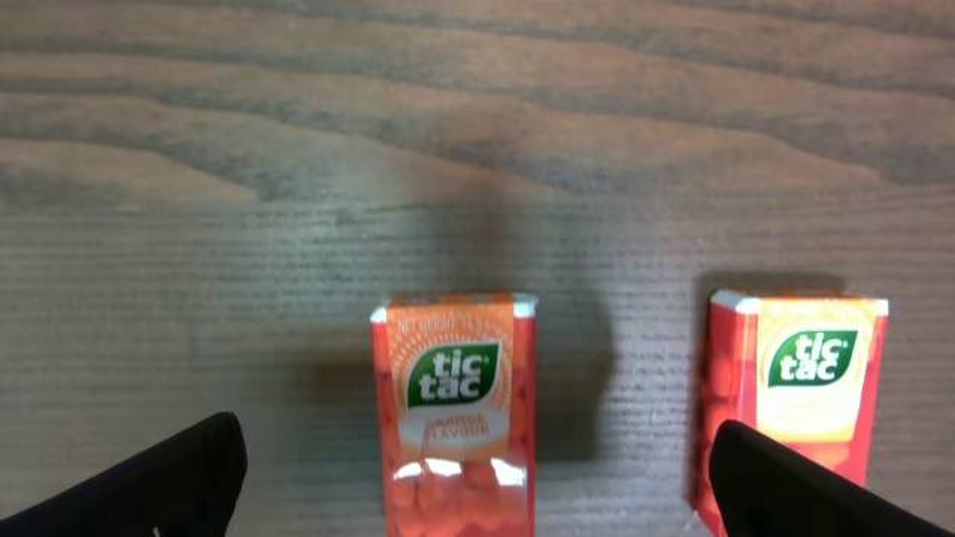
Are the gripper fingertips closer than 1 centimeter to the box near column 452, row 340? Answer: No.
